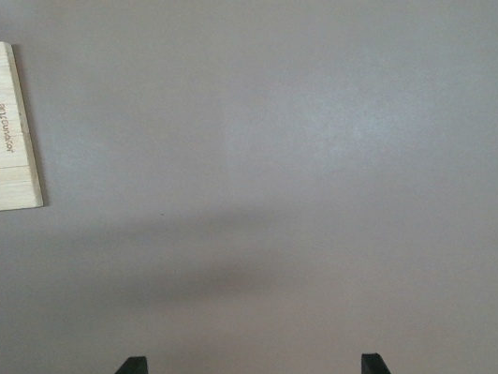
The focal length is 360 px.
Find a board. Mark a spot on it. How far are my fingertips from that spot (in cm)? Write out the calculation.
Where the fingertips would meet: at (256, 358), depth ≈ 16.4 cm
Board: at (8, 178), depth ≈ 53.3 cm
Forward = object depth - fingertip depth = 53.3 - 16.4 = 36.9 cm
Right of the fingertips ≈ -39.3 cm
Down from the fingertips ≈ -13.1 cm
Straight-line distance = √(forward² + right² + down²) = √(36.9² + (-39.3)² + (-13.1)²) = 55.5 cm
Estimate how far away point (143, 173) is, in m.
0.55
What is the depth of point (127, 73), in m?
0.53
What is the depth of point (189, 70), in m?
0.53
